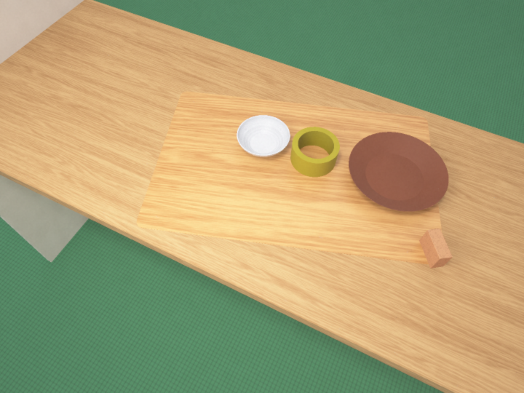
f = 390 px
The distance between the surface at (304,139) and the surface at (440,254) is 0.358 m.
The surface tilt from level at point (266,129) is 35°.
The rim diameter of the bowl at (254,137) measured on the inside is 0.112 m.
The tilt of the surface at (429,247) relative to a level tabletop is 90°.
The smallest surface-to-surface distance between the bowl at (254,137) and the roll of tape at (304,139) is 0.009 m.
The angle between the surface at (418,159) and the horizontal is 31°.
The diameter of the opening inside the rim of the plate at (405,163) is 0.203 m.
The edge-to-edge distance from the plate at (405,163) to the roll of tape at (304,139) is 0.024 m.
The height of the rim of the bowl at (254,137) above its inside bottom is 0.029 m.
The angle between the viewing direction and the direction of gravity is 33°.
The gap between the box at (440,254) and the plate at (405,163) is 0.050 m.
